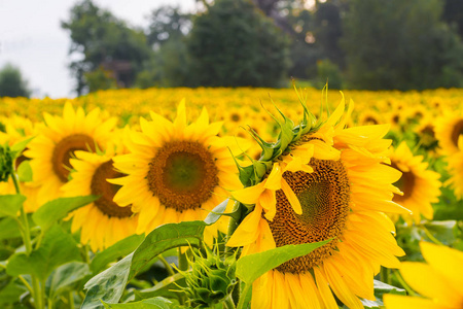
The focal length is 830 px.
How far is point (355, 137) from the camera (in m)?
0.95
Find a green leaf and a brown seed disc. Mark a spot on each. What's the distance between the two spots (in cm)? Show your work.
Green leaf: at (271, 260), depth ≈ 83.0 cm
Brown seed disc: at (315, 212), depth ≈ 98.5 cm
Offset in the image plane ≈ 7.0 cm
Depth offset = 98.5 - 83.0 = 15.5 cm
Distance = √(offset in the image plane² + depth offset²) = √(7.0² + 15.5²) = 17.0 cm
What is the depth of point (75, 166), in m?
1.41
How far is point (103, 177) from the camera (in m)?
1.41
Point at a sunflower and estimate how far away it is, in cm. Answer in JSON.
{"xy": [175, 171], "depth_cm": 131.6}
